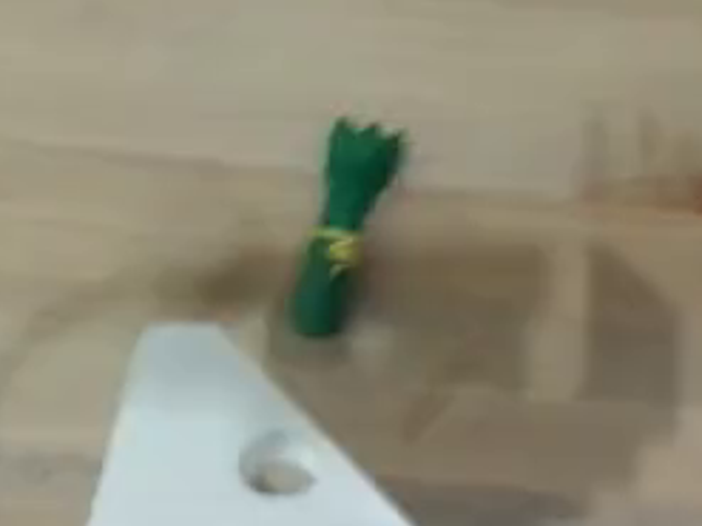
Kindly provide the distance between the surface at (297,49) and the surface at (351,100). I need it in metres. 0.037
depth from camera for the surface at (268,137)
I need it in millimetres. 506
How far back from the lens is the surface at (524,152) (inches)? 20.0
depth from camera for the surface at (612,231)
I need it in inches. 19.7
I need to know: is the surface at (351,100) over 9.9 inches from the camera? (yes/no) yes
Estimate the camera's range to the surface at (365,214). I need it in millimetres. 493
